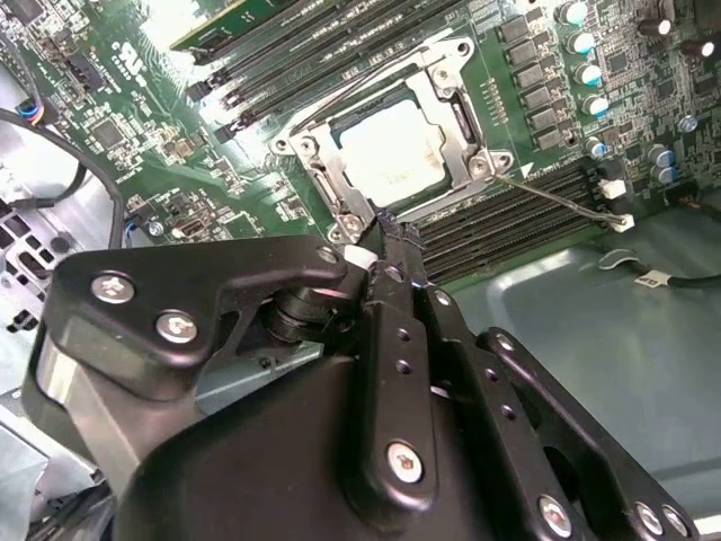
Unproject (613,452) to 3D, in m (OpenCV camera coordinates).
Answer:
(0.052, 0.038, 0.091)

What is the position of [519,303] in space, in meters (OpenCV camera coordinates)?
(0.085, 0.019, 0.236)

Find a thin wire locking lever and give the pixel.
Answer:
[558,200]

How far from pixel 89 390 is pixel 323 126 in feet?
0.55

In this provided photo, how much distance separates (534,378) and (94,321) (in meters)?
0.09

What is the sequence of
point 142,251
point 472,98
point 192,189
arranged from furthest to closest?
1. point 192,189
2. point 472,98
3. point 142,251

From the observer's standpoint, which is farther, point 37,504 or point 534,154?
point 37,504

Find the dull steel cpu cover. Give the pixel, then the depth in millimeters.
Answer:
(453, 104), 203 millimeters

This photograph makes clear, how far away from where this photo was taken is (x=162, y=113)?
0.698ft

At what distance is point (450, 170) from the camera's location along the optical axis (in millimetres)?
214

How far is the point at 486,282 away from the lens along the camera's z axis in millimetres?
255

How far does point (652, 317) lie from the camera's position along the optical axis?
0.624ft

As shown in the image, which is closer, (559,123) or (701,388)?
(701,388)

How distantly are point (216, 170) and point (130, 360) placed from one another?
0.18 metres

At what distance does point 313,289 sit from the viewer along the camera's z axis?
0.350 feet

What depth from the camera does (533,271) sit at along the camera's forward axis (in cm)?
24.8

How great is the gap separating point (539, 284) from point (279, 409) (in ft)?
0.67

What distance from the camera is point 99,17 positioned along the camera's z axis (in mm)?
192

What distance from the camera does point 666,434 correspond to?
0.15m
